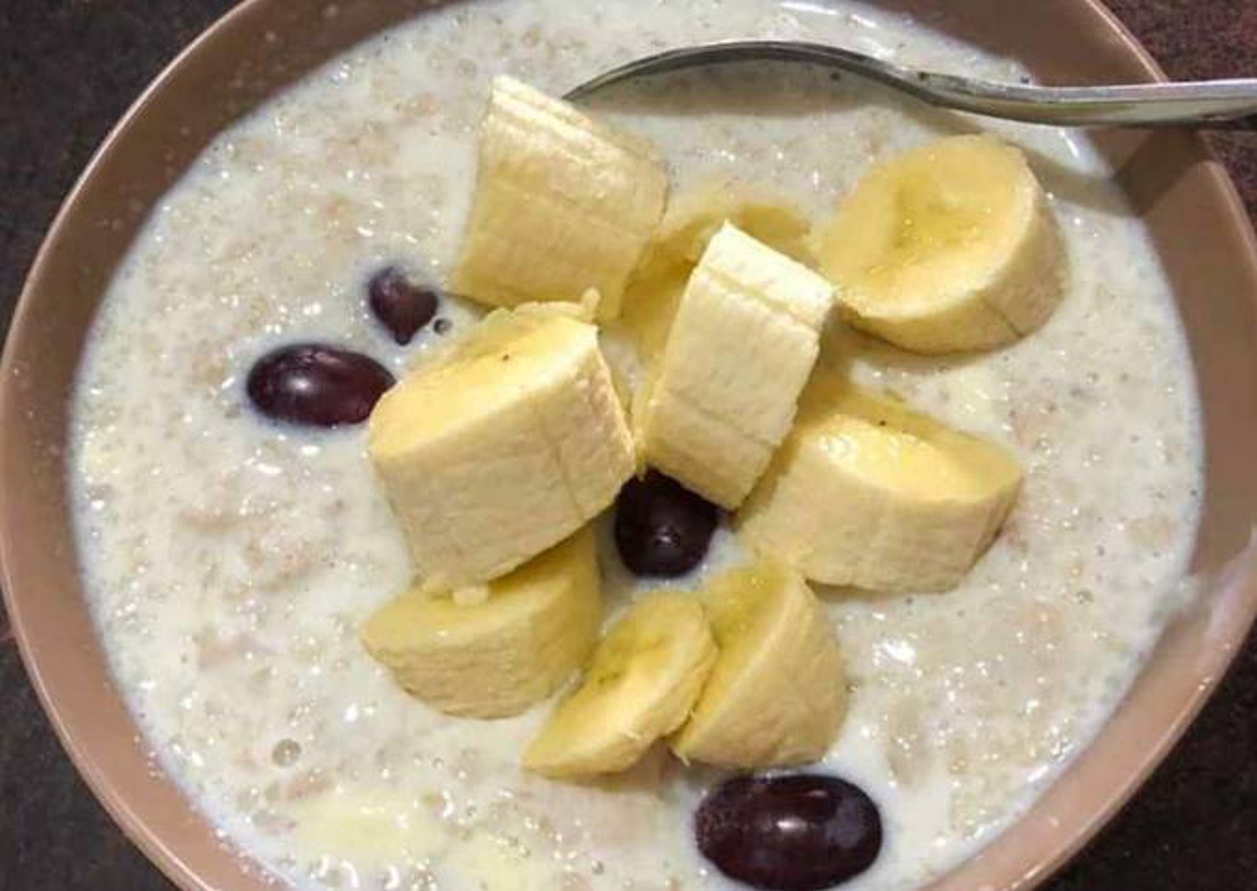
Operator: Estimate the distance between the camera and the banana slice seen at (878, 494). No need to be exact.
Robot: 14 in
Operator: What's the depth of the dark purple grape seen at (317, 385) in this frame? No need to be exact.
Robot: 15 in
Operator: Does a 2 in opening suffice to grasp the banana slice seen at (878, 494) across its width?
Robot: Yes
